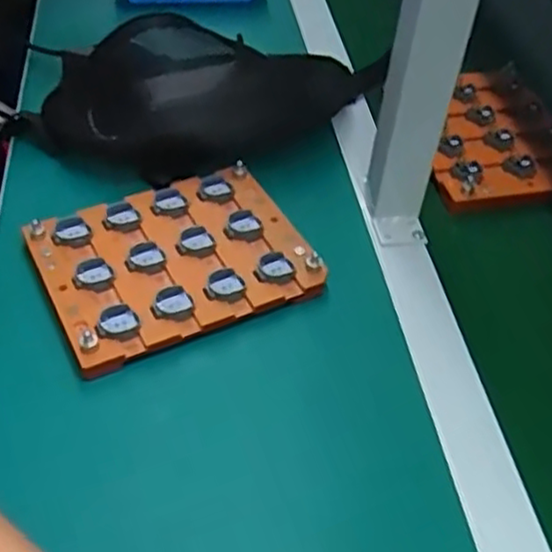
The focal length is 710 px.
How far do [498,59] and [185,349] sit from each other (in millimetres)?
488

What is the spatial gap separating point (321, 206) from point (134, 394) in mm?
212

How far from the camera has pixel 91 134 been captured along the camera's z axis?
65.4cm

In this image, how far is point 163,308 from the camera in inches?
19.15

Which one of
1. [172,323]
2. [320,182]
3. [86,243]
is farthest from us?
[320,182]

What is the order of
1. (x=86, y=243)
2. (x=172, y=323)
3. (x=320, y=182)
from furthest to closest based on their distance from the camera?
(x=320, y=182)
(x=86, y=243)
(x=172, y=323)

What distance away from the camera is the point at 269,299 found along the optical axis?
50.5cm

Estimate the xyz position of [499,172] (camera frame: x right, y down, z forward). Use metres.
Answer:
(0.198, -0.091, 0.646)

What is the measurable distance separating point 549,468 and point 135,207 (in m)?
0.455

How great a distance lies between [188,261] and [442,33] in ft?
0.764

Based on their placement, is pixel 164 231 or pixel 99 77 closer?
pixel 164 231

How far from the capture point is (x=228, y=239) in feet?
1.787

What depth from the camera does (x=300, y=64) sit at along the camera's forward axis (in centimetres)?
69.6

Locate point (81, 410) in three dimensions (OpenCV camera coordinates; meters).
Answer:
(-0.148, 0.103, 0.526)

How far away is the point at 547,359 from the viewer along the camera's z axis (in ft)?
2.137

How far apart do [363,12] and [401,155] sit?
0.749 metres

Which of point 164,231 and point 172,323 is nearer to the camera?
point 172,323

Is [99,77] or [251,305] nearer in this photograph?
[251,305]

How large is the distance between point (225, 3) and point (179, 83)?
0.296 m

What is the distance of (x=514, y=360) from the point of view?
25.58 inches

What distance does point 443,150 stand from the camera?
0.656 metres

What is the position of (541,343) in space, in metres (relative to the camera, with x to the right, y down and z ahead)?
(0.237, 0.061, 0.647)

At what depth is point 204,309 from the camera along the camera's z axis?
0.490 m
